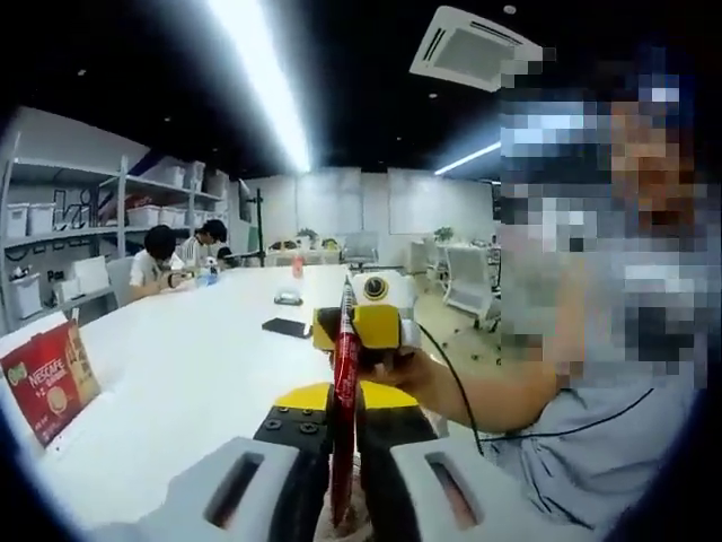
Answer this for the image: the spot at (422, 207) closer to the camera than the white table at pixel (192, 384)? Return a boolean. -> False
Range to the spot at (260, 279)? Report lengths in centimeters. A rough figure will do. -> About 145 centimeters.
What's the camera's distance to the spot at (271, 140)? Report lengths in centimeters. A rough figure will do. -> About 338 centimeters.
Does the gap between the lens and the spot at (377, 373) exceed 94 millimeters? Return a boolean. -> True
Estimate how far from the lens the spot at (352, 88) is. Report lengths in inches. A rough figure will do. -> About 83 inches.
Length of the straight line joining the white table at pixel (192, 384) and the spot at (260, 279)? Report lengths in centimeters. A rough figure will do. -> About 114 centimeters.
